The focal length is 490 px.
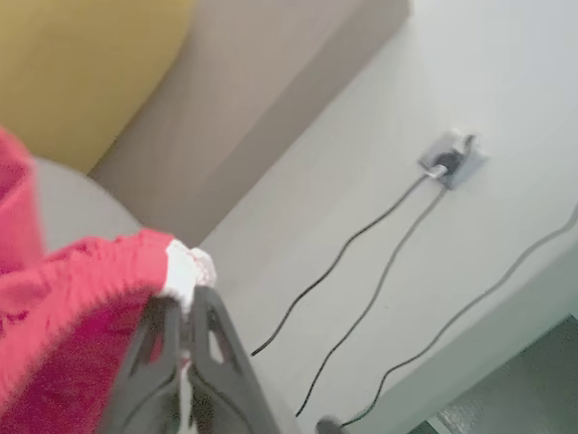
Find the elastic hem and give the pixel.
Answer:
(182, 271)

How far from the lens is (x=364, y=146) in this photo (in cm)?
109.7

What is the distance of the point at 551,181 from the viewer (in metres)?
1.02

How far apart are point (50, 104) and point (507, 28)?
2.818ft

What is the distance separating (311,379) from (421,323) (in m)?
0.26

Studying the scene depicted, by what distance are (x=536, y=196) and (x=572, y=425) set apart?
41.9 centimetres

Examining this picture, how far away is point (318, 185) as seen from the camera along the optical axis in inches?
43.99

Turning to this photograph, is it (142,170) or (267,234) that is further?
(267,234)

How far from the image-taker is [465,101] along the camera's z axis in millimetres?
1058

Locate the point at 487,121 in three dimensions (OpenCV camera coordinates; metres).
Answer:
(0.373, -0.180, 1.047)

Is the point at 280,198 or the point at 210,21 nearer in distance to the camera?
the point at 210,21

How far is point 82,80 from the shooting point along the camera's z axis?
694mm

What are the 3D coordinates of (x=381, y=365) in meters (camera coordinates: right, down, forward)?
(0.192, 0.315, 1.066)

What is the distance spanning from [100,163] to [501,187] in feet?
2.54

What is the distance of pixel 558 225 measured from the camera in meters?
1.01

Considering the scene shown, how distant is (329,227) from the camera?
110.9cm

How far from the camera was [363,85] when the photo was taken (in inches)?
43.32

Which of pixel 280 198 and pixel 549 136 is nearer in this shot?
pixel 549 136
